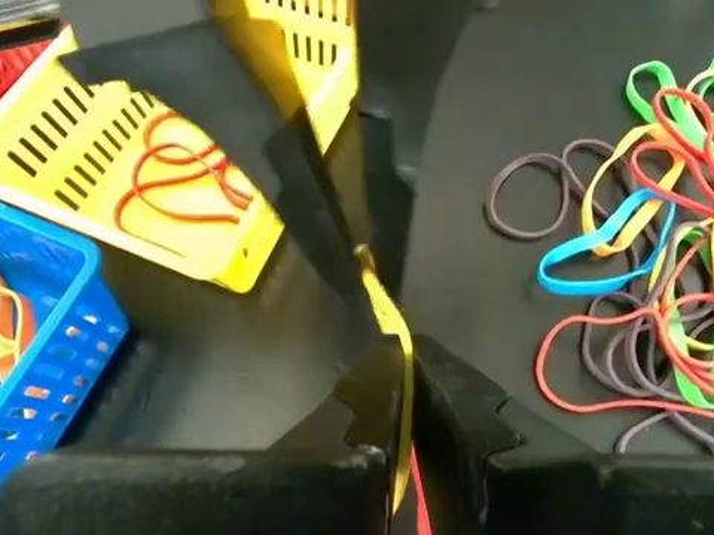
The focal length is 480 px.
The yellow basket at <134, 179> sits 0.224m from the camera.
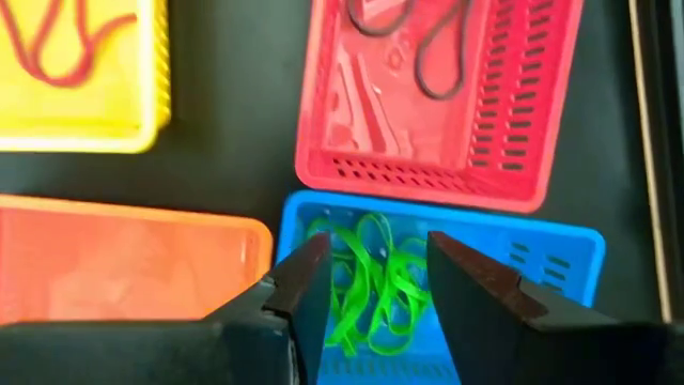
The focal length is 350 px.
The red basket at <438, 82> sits 0.200m from the camera.
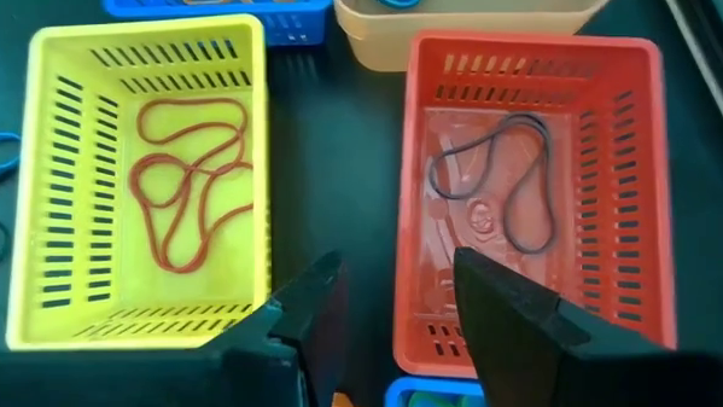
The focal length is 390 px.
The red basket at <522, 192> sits 0.224m from the camera.
